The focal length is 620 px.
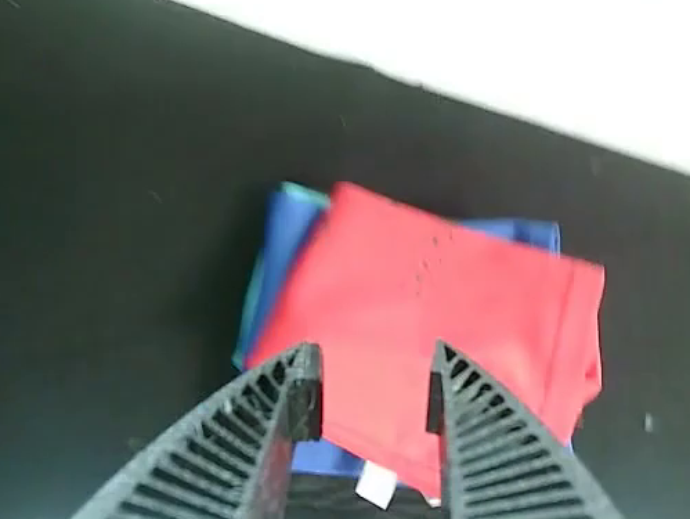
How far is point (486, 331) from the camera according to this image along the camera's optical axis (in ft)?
1.04

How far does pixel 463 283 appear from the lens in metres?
0.33

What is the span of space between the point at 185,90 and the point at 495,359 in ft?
0.87

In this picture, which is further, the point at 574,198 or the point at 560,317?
the point at 574,198

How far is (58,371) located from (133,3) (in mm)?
253

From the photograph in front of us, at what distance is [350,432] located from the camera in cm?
27.7

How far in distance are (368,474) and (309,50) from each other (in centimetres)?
30.8

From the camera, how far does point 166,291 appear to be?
1.199ft

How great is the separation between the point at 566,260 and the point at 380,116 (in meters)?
0.18

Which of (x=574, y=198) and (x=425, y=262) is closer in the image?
(x=425, y=262)

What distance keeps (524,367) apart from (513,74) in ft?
0.81

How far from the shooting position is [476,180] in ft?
1.50

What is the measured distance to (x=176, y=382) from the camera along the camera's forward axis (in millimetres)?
348

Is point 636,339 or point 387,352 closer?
point 387,352

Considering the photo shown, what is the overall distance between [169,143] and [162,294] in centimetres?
10.1

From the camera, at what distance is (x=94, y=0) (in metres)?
0.42

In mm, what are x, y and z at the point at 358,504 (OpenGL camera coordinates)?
(8, -139, -351)

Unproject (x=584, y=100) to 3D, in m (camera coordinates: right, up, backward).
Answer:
(0.182, 0.121, -0.472)

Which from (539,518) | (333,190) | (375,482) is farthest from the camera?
(333,190)

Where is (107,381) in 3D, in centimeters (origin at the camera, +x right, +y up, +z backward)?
(-12.7, -6.5, -33.8)

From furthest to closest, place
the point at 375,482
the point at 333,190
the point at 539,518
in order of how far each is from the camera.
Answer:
the point at 333,190
the point at 375,482
the point at 539,518

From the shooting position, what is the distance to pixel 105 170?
38.2 centimetres

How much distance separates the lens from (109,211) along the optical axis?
37.4 centimetres
